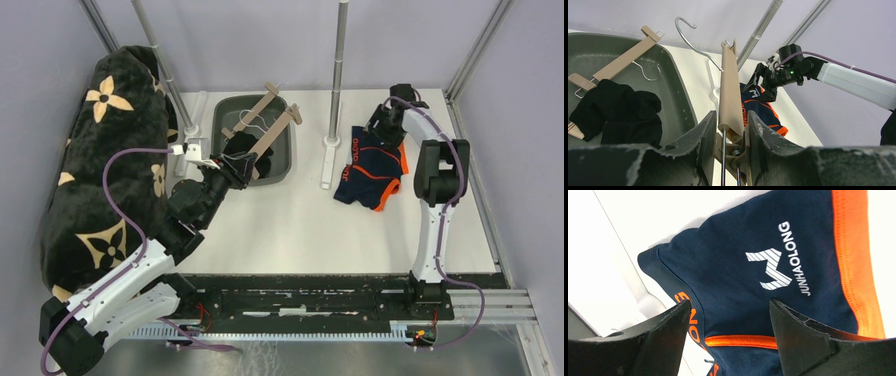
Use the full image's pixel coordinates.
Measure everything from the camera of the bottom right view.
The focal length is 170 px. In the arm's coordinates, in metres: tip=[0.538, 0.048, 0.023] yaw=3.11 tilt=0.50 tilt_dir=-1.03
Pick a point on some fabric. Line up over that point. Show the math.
Fabric: at (753, 267)
Going straight down, the gripper lands at: (729, 301)
Error right in the image ≈ 0.020 m
Error up in the image ≈ 0.035 m
Image right, in the arm's axes = (cos(yaw), sin(yaw)) = (cos(3.11), sin(3.11)) = (-1.000, 0.032)
Image up, in the arm's axes = (-sin(yaw), cos(yaw)) = (-0.032, -1.000)
Move = error right × image right + error up × image up = 0.020 × (-1.000, 0.032) + 0.035 × (-0.032, -1.000) = (-0.021, -0.034) m
Goal = tip + move = (0.538, 0.048) + (-0.021, -0.034) = (0.517, 0.014) m
Length of the move = √((-0.021)² + (-0.034)²) = 0.040 m
Lined up before moving (within 0.02 m)? 0.040 ≥ 0.02, so no
